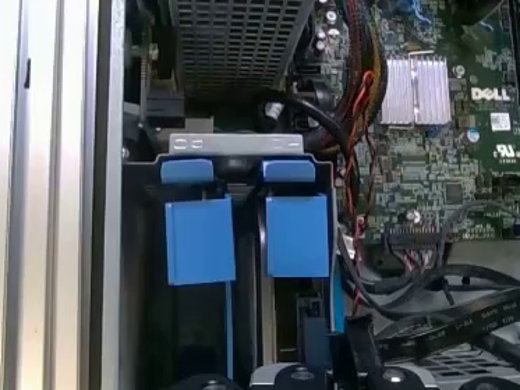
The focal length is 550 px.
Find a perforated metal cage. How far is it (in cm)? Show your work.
Pixel: (240, 29)
Opposite edges: (177, 37), (297, 43)
Size in the image = √((297 − 177)² + (43 − 37)²) = 120 px
Physical size ≈ 5.0 cm
Depth = focal length × physical size / size in the image = 550 × 5.0 / 120 = 22.9 cm
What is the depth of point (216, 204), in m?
0.178
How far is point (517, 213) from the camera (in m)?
0.325
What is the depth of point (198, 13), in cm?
20.4
